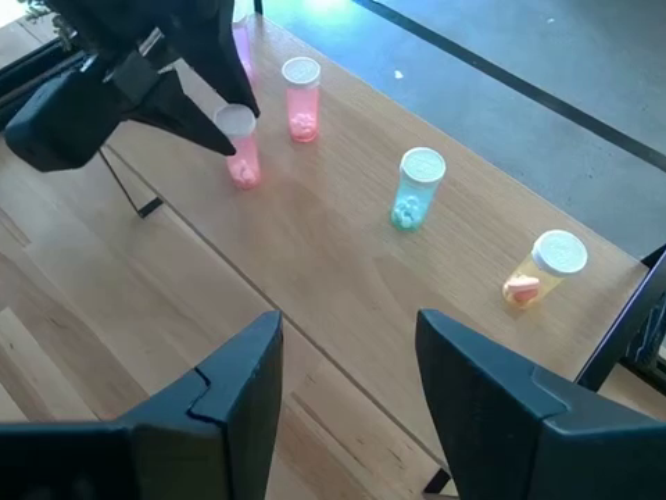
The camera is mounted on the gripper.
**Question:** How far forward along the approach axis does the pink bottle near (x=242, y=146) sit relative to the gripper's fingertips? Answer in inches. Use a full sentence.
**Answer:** Ignoring sideways offset, the pink bottle near (x=242, y=146) is ahead of the fingertips along the approach axis by 8.6 inches.

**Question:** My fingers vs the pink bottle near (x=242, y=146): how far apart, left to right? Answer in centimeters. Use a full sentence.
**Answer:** Centering the tool tip on the pink bottle near (x=242, y=146) calls for a sideways translation of 6.1 centimeters to the left.

